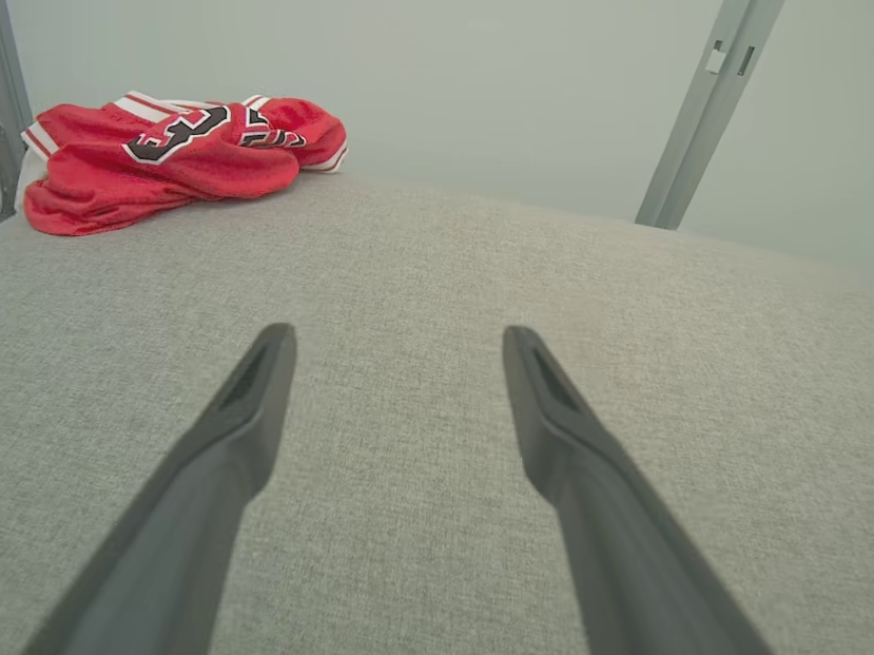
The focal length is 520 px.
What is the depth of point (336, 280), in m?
0.315
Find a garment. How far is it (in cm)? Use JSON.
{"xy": [146, 155], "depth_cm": 35.0}
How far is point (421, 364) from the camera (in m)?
0.263
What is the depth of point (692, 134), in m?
0.696
